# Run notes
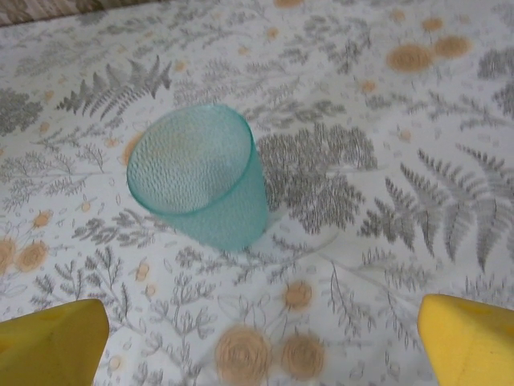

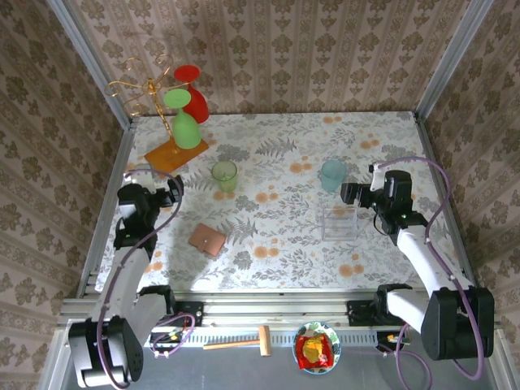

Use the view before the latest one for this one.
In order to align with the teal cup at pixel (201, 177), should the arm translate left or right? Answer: left
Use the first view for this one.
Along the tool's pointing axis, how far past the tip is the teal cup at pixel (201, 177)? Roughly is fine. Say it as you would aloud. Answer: sixteen centimetres
